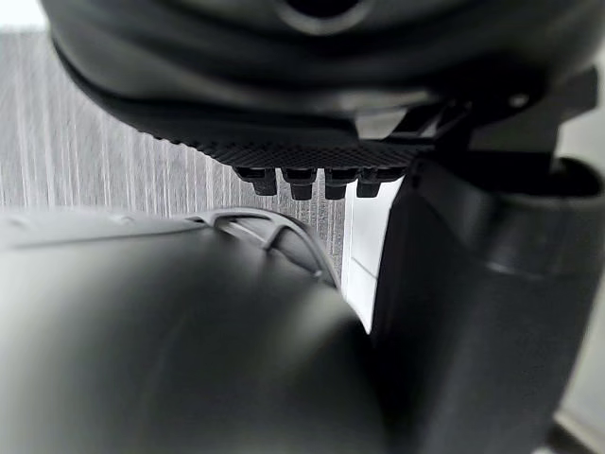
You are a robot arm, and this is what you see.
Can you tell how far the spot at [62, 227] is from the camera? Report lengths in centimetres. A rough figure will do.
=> 16
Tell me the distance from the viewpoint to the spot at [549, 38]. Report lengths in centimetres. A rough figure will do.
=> 4
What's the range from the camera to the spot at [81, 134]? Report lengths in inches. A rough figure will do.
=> 22
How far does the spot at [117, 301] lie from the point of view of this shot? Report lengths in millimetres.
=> 64
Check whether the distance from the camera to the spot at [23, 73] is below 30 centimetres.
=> no
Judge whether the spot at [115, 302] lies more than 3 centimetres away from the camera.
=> yes
